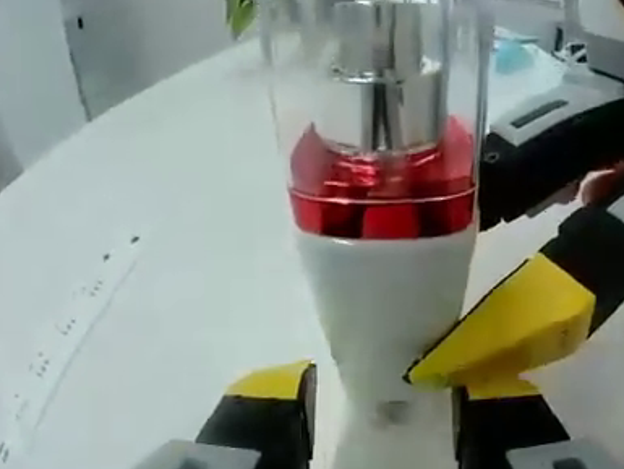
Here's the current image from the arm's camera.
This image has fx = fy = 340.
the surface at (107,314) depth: 22 cm
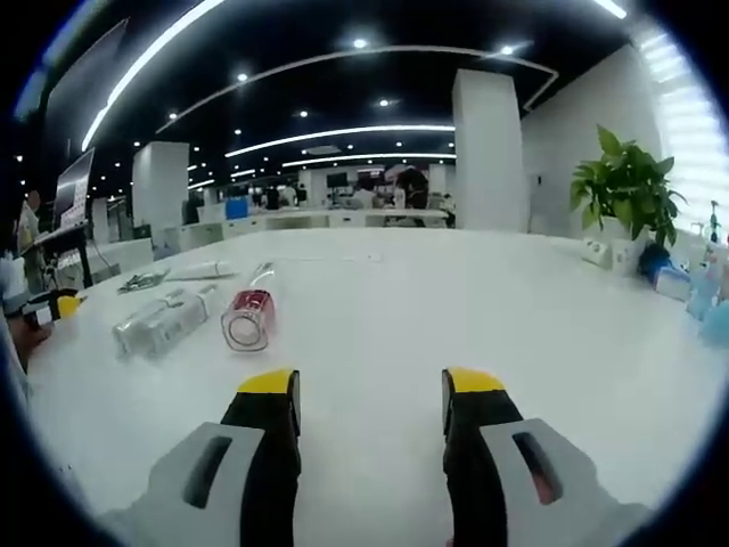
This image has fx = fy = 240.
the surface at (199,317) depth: 22 cm
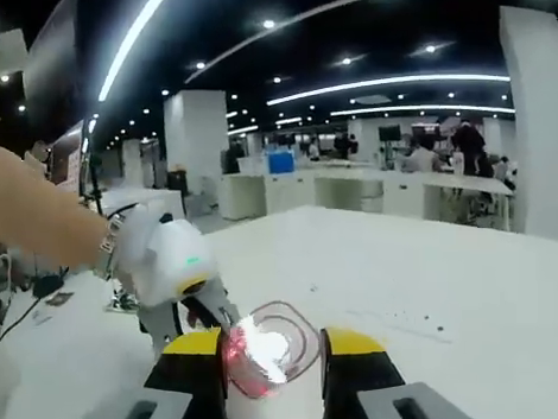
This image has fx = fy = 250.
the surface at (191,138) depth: 455 cm
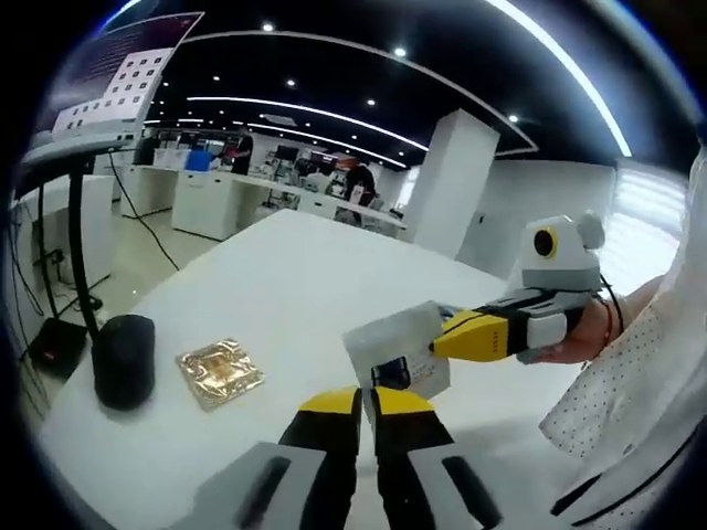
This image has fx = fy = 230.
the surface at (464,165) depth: 247 cm
